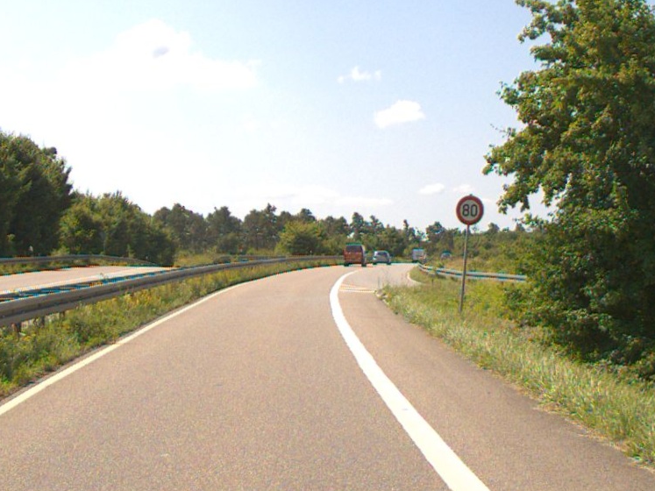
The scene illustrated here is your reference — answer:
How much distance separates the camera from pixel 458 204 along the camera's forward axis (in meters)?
30.1

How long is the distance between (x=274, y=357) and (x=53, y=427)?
8006 mm

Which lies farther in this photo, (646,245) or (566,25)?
(566,25)

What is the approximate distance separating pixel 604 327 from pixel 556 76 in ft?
14.5

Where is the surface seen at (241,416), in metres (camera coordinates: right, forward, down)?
(-0.79, 13.00, 1.49)

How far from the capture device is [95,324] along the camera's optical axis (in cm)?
2257

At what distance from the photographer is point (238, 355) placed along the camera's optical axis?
65.9 ft

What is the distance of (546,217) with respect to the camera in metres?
23.3

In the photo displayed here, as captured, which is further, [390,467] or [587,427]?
[587,427]

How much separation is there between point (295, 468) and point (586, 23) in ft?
43.3

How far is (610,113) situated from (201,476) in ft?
42.1

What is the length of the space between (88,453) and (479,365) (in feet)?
32.1

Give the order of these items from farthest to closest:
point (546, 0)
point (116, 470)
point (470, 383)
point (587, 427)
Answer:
point (546, 0) → point (470, 383) → point (587, 427) → point (116, 470)

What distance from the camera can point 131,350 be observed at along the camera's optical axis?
67.3 ft

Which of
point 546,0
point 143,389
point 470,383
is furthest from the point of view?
point 546,0

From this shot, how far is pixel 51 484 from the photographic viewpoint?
9.07m

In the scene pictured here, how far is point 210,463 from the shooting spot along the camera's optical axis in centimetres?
1005

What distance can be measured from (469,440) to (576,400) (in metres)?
2.52

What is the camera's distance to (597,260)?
21327mm

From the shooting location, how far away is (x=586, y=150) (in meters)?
22.3

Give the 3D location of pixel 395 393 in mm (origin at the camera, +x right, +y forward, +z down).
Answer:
(735, 15286, 1515)

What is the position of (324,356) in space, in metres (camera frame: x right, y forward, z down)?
(-0.04, 20.13, 1.51)

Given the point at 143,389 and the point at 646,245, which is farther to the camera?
the point at 646,245
